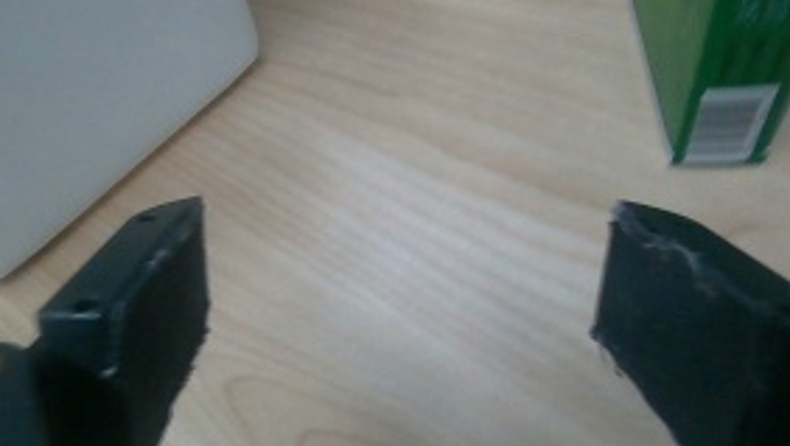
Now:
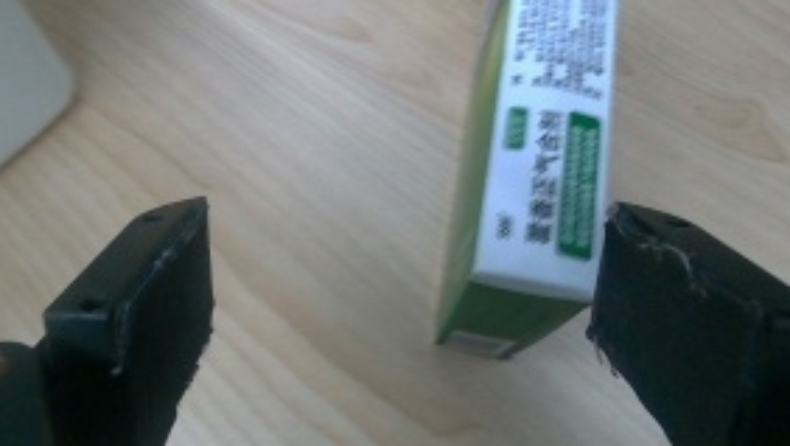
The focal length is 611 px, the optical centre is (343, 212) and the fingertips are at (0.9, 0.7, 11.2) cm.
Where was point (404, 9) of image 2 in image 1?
out of view
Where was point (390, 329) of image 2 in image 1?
[618, 163]
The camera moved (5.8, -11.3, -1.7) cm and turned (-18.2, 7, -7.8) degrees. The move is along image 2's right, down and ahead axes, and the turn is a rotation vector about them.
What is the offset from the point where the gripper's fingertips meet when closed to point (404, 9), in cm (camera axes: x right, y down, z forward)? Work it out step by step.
Same point in image 1: out of view, so can't triangulate
Depth ≈ 27.0 cm
Right of the camera = (x - centre x) * depth / focal length = (404 - 343) * 27.0 / 611 = 2.7 cm
Down from the camera = (y - centre y) * depth / focal length = (9 - 212) * 27.0 / 611 = -9.0 cm
From the fingertips = (right, down, depth) - fingertips = (2.7, -9.0, 27.0) - (0.9, 0.7, 11.2) = (1.8, -9.7, 15.8) cm
Between the fingers? no
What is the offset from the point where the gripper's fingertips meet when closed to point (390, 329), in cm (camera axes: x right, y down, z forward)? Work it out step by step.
Same point in image 1: (618, 163)
Lens distortion: small
Without the rotation = (618, 163) rotated by (18.2, -7, 7.8) degrees = (565, -1)
Shift in y = -1 - 329 = -330 px
Pixels from centre = -1 - 212 = -213 px
Depth = (focal length * move down - pixels from centre * move ahead) / shift = (611 * (-11.3) - (-213) * (-1.7)) / (-330) = (-6904.3 - 362.1) / (-330) = -7266.4 / (-330) = 22.0 cm
Right of the camera = (x - centre x) * depth / focal length = (390 - 343) * 22.0 / 611 = 1.7 cm
Down from the camera = (y - centre y) * depth / focal length = (329 - 212) * 22.0 / 611 = 4.2 cm
From the fingertips = (right, down, depth) - fingertips = (1.7, 4.2, 22.0) - (0.9, 0.7, 11.2) = (0.8, 3.5, 10.8) cm
Between the fingers? no
